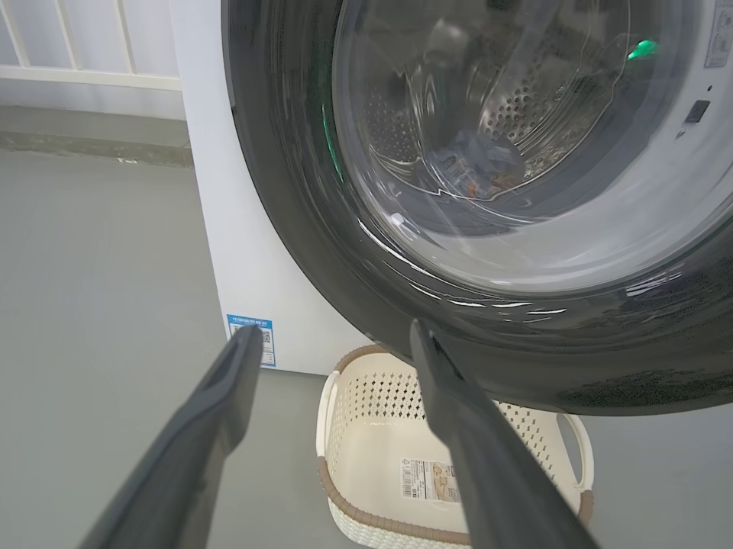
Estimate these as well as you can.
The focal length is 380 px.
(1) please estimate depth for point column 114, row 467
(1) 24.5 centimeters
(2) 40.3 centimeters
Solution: 2
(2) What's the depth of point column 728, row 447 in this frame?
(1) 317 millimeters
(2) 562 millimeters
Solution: 2
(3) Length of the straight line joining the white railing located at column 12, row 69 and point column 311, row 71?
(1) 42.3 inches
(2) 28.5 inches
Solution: 1
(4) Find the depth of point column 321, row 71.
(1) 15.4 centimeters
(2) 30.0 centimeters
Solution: 2
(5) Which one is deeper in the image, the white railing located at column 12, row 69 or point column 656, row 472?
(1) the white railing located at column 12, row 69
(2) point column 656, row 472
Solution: 1
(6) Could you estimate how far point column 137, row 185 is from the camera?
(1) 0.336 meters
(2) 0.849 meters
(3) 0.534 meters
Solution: 2
